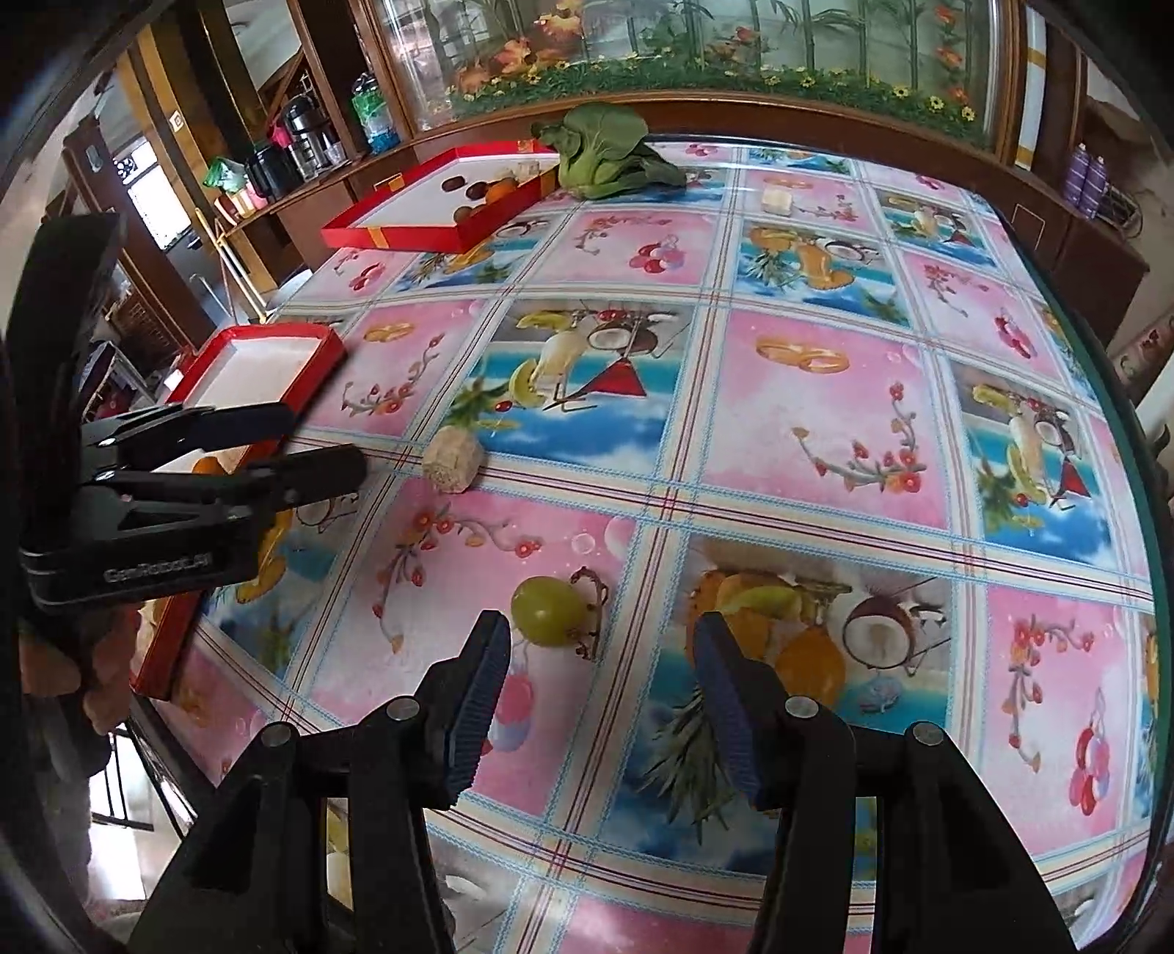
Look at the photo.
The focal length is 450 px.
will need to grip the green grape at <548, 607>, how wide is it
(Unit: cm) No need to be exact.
3
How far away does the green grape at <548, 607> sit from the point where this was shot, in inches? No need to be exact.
6
